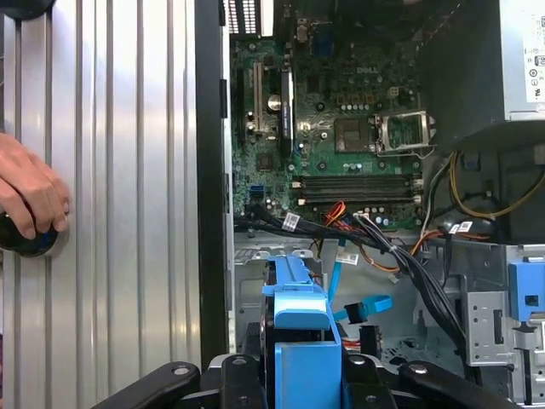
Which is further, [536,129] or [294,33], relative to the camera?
[294,33]

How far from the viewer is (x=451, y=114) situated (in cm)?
36.3

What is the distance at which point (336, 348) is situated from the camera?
0.108 m

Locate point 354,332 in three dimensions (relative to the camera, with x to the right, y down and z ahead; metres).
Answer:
(0.107, 0.157, 0.426)

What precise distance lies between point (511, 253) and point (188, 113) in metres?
0.385

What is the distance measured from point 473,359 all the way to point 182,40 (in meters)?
0.478

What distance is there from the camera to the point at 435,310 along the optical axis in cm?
31.1

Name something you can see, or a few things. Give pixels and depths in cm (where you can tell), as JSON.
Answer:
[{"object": "ribbed metal table", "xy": [129, 213], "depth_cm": 43.4}, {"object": "blue flat cable", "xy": [368, 307]}]

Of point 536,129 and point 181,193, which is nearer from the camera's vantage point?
point 536,129

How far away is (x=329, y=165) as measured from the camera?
42.1cm

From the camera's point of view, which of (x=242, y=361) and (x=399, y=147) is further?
(x=399, y=147)

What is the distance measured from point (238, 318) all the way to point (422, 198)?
27.5cm

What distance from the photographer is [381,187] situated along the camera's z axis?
0.415m

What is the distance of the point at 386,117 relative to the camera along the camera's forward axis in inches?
16.44

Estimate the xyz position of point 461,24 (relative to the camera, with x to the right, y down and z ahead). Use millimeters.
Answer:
(197, -190, 344)

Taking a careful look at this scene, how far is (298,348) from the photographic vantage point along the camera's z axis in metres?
0.108

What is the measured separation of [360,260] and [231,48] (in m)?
0.316

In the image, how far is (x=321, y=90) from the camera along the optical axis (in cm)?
42.4
